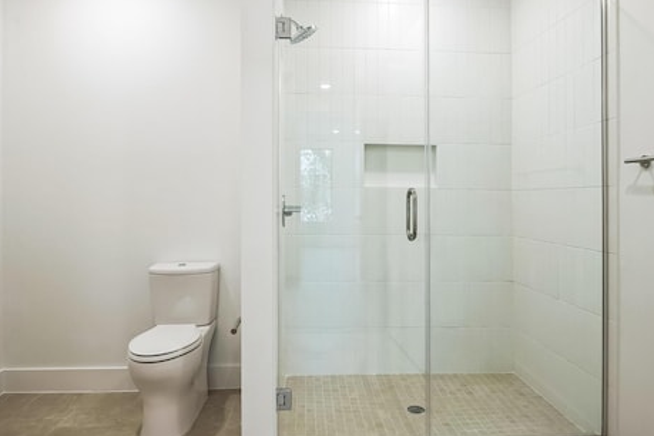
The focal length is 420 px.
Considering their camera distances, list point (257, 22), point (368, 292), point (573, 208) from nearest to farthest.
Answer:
point (257, 22) < point (573, 208) < point (368, 292)

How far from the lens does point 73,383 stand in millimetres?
2603

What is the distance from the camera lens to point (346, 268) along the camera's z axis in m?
2.36

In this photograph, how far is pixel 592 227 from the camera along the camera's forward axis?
6.33 feet

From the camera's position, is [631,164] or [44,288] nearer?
[631,164]

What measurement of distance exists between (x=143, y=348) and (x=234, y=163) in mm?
1156

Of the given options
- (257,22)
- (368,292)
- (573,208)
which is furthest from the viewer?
(368,292)

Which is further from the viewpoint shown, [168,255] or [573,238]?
[168,255]

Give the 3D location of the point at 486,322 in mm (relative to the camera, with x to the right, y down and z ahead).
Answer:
(867, 566, 2308)

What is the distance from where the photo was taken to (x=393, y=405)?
2.18 metres

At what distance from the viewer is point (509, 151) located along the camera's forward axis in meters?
2.28

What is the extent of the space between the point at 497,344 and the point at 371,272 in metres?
0.79

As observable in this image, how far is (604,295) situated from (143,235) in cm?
249

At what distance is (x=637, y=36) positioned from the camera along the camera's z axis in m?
1.65

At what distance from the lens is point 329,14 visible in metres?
2.23

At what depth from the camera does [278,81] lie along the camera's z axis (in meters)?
1.83

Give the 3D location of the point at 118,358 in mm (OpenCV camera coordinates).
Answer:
(-1282, 859, 2623)

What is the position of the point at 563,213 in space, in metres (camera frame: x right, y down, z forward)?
(1.17, -0.03, 2.08)

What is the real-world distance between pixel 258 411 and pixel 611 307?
1574 millimetres

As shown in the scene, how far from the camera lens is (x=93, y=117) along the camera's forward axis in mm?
2544

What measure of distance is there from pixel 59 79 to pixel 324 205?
1811 millimetres

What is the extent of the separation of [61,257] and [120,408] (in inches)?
37.9

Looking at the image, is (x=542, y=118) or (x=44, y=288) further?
(x=44, y=288)
